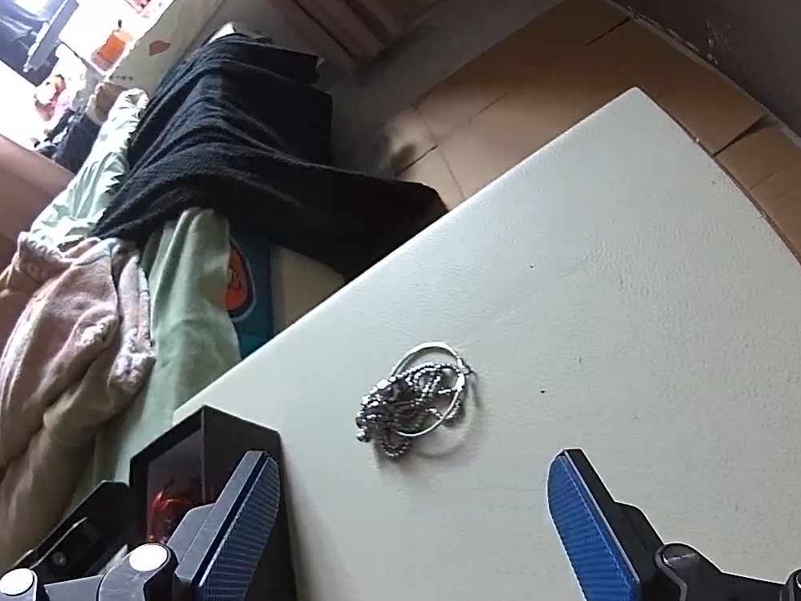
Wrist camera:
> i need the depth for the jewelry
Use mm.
Roughly 239 mm
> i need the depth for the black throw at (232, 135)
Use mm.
Roughly 750 mm
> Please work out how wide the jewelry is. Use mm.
Roughly 37 mm
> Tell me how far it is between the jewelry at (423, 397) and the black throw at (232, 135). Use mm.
Roughly 701 mm
